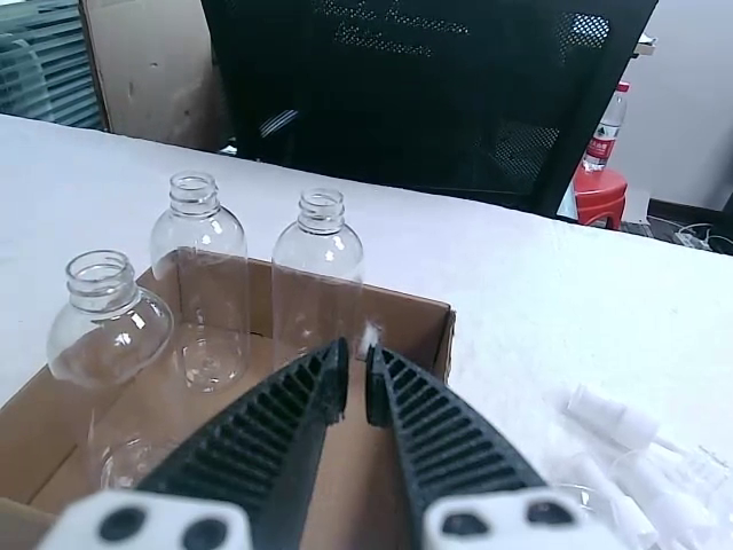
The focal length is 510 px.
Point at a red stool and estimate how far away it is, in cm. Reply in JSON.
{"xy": [599, 189], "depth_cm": 140.8}
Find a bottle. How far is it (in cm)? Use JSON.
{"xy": [318, 251], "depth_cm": 22.8}
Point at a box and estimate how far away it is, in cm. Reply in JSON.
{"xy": [357, 509], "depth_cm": 23.5}
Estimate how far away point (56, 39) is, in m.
1.160
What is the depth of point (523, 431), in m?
0.279
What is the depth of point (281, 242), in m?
0.236
